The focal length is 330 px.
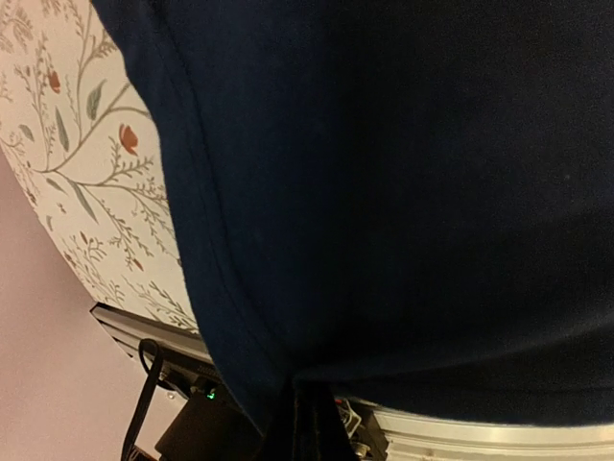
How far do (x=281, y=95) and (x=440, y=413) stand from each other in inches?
4.50

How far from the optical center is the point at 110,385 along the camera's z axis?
31.5 centimetres

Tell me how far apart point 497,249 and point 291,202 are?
54mm

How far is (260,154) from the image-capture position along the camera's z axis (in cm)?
8.3

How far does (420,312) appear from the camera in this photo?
8.4cm

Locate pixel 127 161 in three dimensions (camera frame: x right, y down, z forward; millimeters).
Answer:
(-66, -24, 108)

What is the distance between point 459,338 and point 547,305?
27 mm

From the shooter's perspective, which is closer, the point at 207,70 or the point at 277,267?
the point at 207,70

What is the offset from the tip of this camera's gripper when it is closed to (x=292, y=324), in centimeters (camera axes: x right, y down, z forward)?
(-0.4, -1.9, 1.1)

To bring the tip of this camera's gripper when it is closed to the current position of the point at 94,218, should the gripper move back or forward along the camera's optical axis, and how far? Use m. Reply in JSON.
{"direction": "forward", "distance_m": 0.059}

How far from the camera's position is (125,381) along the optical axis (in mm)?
331

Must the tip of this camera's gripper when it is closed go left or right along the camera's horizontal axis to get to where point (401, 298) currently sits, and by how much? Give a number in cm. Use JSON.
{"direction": "right", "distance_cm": 2.6}

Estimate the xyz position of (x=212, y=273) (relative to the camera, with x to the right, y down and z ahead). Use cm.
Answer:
(-3.1, 1.6, 10.6)

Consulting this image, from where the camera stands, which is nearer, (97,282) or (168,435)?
(168,435)

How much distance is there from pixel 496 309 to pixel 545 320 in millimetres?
14

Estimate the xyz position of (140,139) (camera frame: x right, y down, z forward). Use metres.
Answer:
(-0.055, -0.029, 0.098)

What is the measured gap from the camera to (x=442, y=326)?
0.270 ft

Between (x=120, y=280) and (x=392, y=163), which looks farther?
(x=120, y=280)

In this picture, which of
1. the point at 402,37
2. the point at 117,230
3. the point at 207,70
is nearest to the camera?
the point at 402,37

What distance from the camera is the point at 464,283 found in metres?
0.075

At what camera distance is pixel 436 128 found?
0.203 feet

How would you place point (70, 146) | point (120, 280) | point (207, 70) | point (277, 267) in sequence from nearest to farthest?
point (207, 70) → point (277, 267) → point (70, 146) → point (120, 280)

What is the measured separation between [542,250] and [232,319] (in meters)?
0.097

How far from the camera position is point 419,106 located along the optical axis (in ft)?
0.201

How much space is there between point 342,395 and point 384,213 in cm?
7.0

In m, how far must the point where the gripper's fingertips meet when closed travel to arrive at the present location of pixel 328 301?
0.030

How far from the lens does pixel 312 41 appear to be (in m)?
0.063
